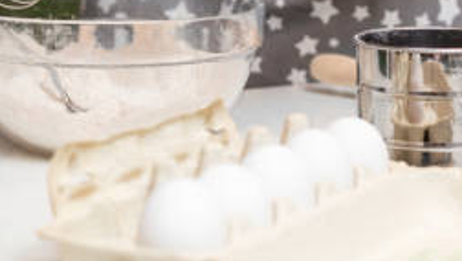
The white egg near (182, 217) is roughly 1.7 in across.
Relative to the camera, the white egg near (182, 217) sits at a depth of 38.3 in.
